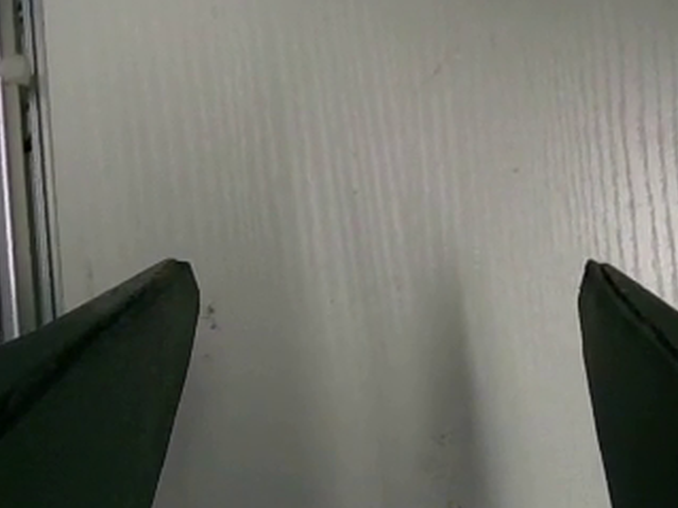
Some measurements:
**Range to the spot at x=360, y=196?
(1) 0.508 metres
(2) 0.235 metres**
2

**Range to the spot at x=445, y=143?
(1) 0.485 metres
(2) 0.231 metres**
2

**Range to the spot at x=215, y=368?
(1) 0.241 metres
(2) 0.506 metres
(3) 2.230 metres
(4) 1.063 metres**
1

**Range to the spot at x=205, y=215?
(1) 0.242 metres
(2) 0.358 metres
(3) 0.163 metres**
1

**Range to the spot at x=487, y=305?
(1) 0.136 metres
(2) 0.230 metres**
2

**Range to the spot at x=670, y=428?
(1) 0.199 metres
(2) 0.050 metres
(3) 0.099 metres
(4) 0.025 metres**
3

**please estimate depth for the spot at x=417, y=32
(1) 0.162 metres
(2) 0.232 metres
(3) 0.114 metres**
2

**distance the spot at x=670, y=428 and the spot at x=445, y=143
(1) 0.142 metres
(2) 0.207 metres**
1

